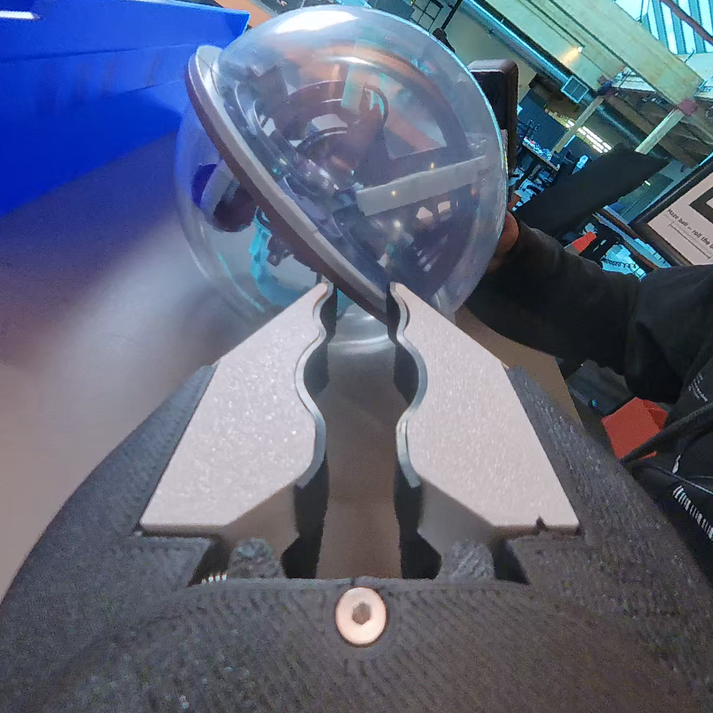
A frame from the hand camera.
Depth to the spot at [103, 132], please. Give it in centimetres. 22.9 centimetres
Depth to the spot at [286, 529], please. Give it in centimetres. 7.3 centimetres
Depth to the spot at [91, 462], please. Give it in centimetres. 14.5 centimetres
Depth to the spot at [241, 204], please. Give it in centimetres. 14.8 centimetres
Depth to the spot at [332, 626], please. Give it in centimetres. 5.2 centimetres
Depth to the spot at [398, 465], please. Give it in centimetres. 7.9 centimetres
